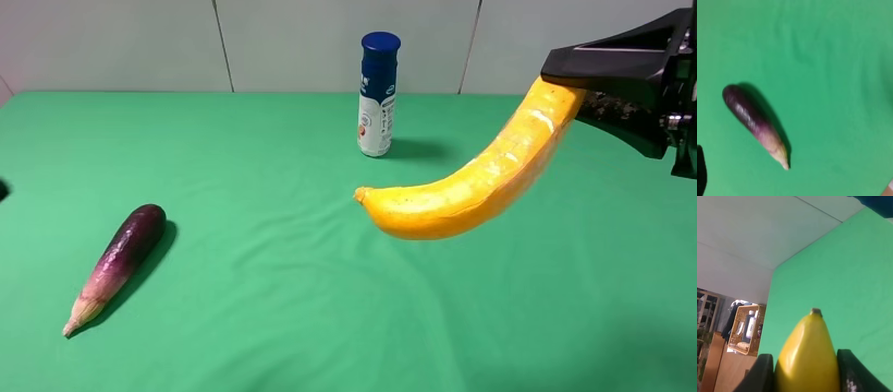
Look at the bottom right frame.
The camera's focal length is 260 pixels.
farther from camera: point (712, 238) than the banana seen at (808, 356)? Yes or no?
Yes
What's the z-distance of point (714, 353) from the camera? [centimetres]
About 275.9 centimetres from the camera.
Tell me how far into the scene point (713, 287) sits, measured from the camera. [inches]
It's about 43.2 inches away.
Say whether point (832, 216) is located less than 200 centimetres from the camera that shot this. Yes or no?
Yes
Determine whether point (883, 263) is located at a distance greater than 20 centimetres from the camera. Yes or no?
Yes
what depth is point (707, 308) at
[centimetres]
Around 336.9 centimetres.
